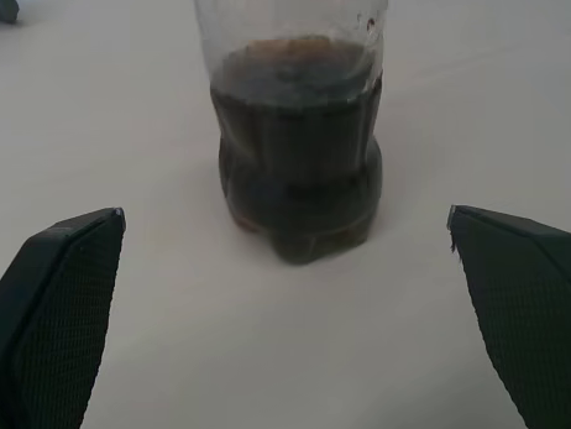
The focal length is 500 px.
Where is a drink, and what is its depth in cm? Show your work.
Pixel: (298, 160)
Edges: (205, 64), (381, 64)
Apparent span = 381 - 205 = 176 px
True span ≈ 5.7 cm
Distance from the camera = focal length * true span / apparent span = 500 * 5.7 / 176 = 16.2 cm
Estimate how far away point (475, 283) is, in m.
0.094
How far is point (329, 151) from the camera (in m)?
0.160
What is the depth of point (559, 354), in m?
0.069
